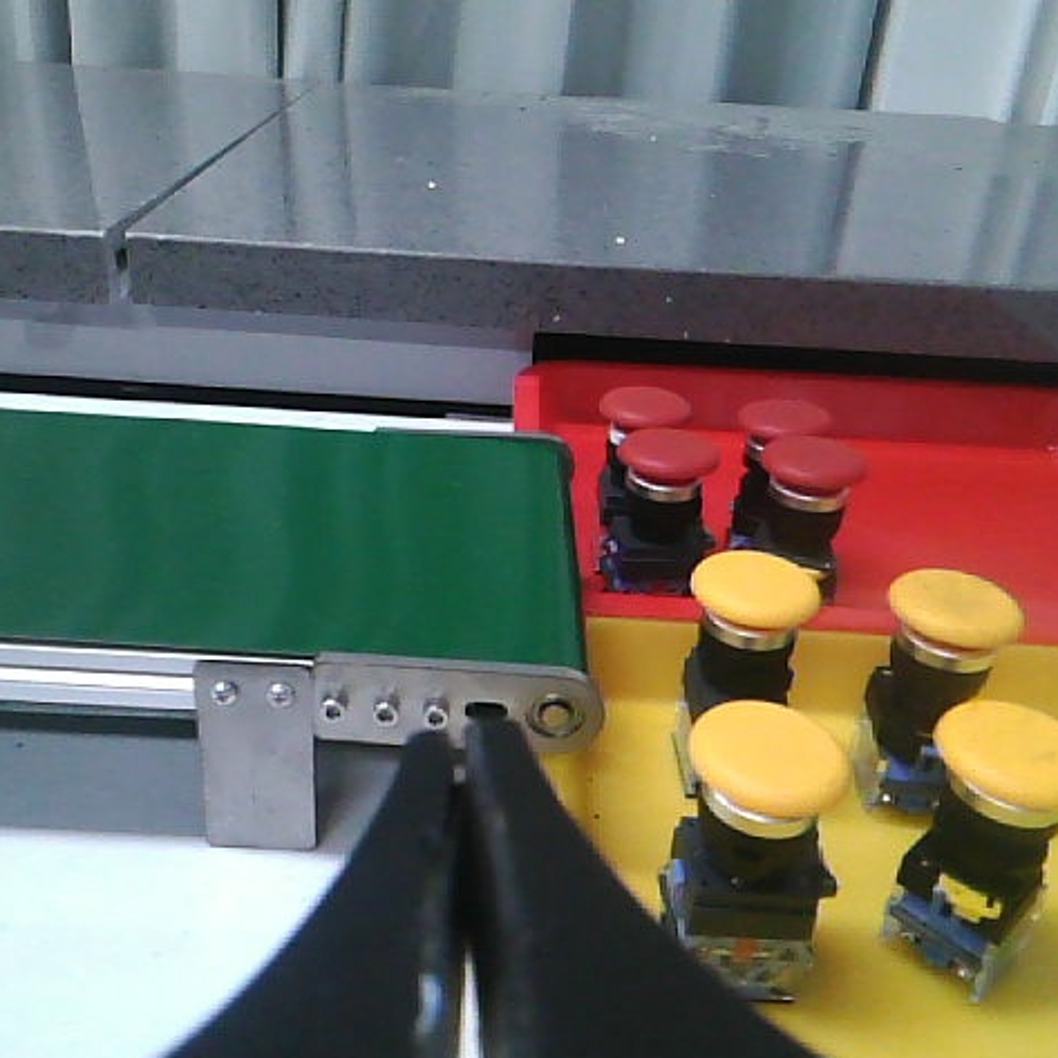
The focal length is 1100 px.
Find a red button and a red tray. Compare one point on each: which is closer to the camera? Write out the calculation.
Red button: at (667, 457), depth: about 40.9 cm
Red tray: at (1038, 490), depth: about 56.4 cm
Comparison: 40.9 < 56.4
Closer: red button
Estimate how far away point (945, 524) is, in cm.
52.9
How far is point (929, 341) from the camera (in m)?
0.57
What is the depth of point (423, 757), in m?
0.10
